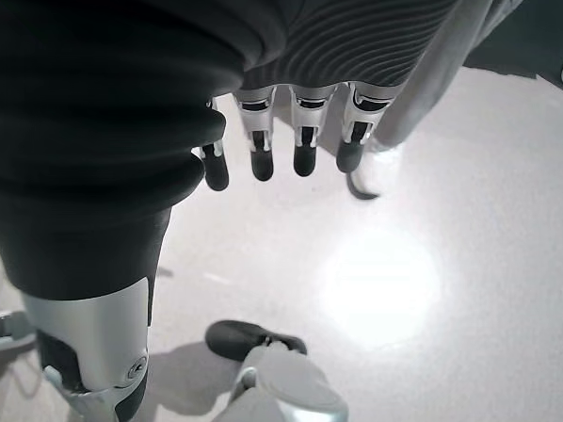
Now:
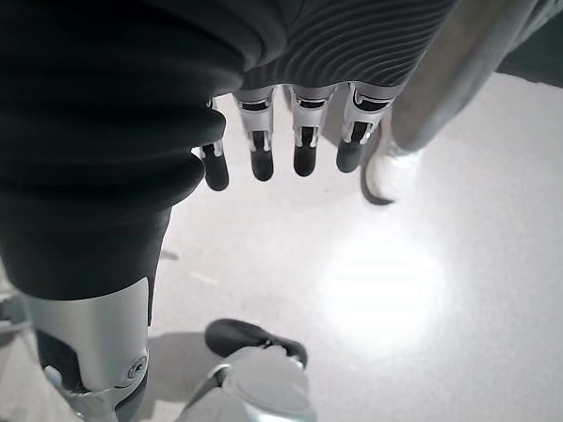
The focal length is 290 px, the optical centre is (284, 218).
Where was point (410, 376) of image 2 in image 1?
[406, 361]
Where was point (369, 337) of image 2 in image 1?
[365, 327]
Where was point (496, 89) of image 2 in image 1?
[465, 83]
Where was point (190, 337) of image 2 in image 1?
[191, 341]
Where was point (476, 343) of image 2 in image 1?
[467, 325]
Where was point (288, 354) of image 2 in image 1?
[289, 349]
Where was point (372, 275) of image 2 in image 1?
[364, 267]
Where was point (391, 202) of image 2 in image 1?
[376, 196]
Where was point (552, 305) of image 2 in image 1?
[535, 284]
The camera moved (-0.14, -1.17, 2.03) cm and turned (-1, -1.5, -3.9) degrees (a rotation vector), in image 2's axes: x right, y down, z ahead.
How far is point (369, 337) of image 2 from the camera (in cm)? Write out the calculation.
Match in image 1: (365, 327)
Lens distortion: small
With the camera's turn undone = (365, 327) rotated by (1, 1.5, 3.9) degrees = (365, 328)
Parallax in y = 328 - 337 = -9 px, too small to triangulate
Depth by eye ~ 58.0 cm
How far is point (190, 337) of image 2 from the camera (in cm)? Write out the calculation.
Match in image 1: (191, 341)
Lens distortion: small
With the camera's turn undone = (191, 341) rotated by (1, 1.5, 3.9) degrees = (192, 328)
Parallax in y = 328 - 337 = -9 px, too small to triangulate
Depth by eye ~ 58.0 cm
